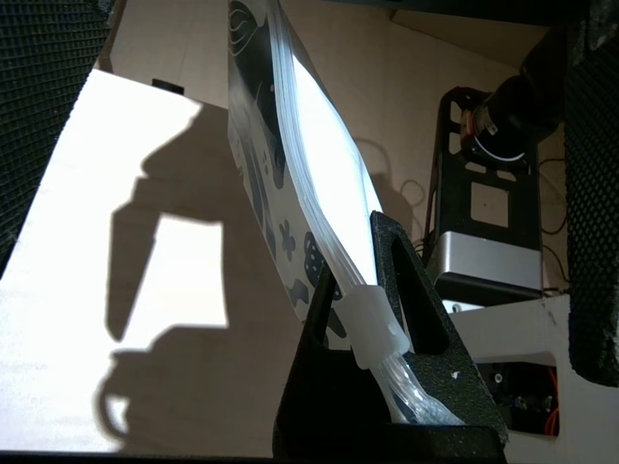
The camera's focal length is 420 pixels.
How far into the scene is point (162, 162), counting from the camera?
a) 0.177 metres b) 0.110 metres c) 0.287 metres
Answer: c
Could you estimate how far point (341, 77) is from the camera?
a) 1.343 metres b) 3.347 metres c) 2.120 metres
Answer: a
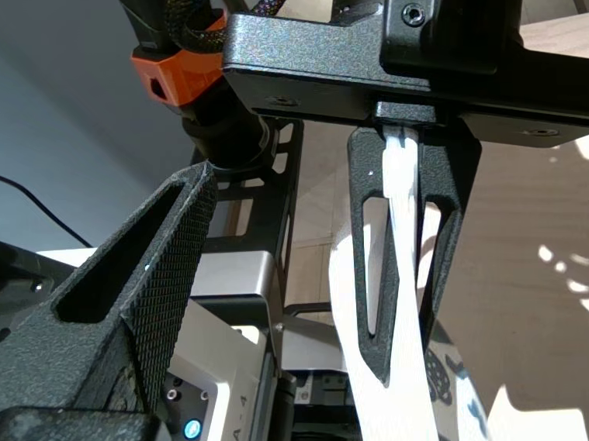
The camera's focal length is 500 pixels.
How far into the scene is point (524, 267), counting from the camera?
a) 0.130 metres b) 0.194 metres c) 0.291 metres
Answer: c
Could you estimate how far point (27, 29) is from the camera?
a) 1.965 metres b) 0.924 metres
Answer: b
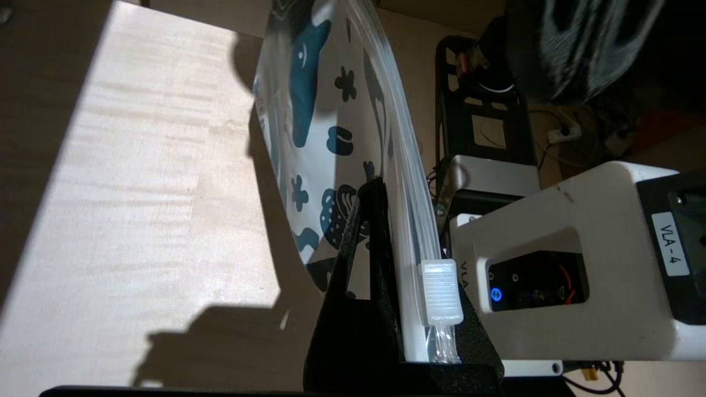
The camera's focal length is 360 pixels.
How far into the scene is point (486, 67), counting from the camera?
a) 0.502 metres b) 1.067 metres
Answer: a
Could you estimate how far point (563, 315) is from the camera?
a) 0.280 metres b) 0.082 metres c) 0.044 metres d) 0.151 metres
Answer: a
